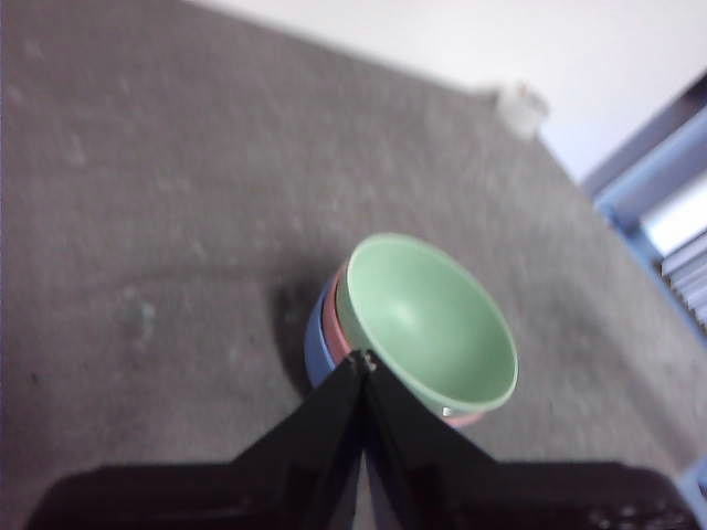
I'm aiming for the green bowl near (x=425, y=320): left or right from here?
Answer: right
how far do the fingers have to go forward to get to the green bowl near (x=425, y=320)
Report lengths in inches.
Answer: 11.0
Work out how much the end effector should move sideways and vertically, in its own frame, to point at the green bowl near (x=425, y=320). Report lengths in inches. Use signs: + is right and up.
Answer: 2.2, -5.0
